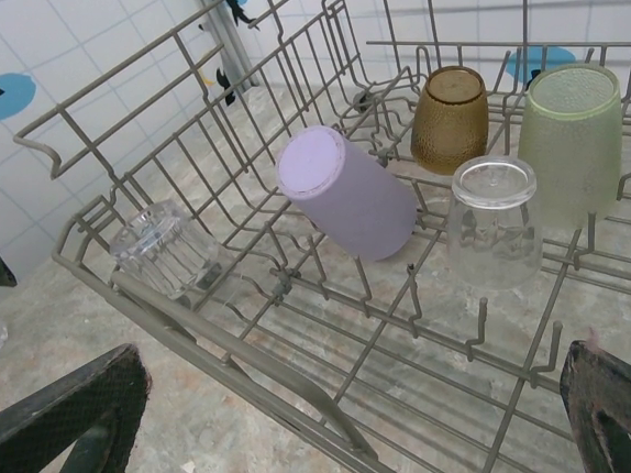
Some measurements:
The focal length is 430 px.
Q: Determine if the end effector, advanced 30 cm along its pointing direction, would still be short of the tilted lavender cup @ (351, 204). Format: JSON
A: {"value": false}
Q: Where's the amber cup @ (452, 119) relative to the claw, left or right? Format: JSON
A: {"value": "right"}
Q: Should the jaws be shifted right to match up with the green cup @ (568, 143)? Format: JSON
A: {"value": true}
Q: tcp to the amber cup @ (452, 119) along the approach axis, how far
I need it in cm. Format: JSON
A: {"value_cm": 29.2}
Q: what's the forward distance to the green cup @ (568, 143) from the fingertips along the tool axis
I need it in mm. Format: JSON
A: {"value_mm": 218}
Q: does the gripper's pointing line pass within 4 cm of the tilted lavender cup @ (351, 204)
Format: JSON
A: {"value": false}
